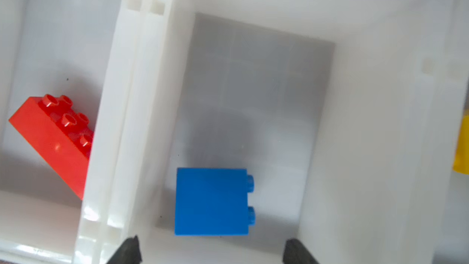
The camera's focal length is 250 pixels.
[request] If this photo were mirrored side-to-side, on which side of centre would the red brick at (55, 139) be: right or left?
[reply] right
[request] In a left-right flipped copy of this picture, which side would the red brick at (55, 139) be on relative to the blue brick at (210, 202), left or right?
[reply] right
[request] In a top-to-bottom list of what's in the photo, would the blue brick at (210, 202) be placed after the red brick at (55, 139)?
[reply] yes
